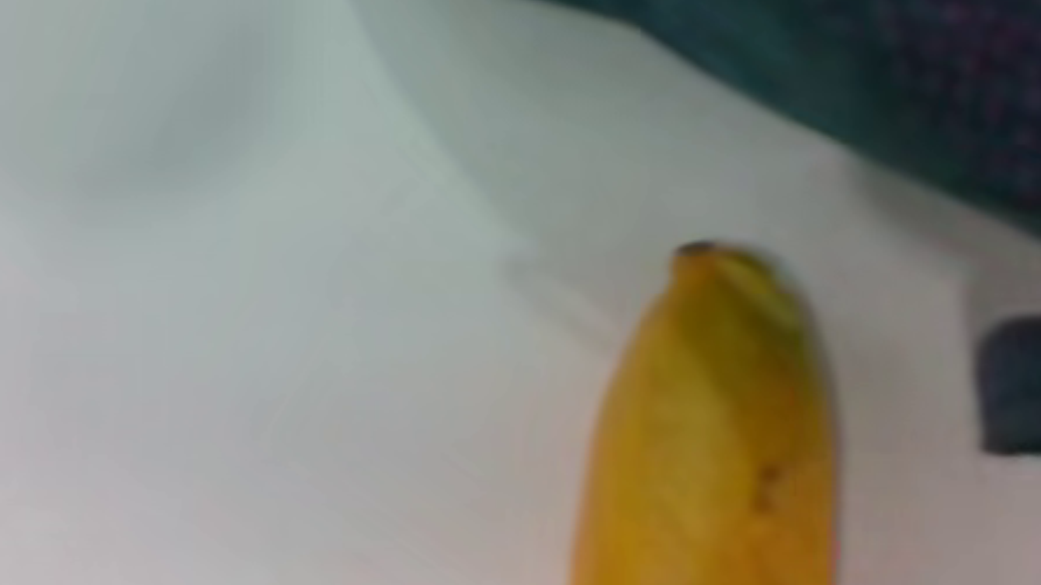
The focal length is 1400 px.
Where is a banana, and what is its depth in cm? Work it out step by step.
Location: (711, 485)
Endpoints: (591, 454), (833, 459)
Size in the image = sqrt((833 - 591)^2 + (459 - 454)^2) = 242 px
Real size: about 3.7 cm
Depth = focal length * real size / size in the image = 1400 * 3.7 / 242 = 21.4 cm
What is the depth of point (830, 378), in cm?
23.7
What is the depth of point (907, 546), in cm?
23.2
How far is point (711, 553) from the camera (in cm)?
21.1
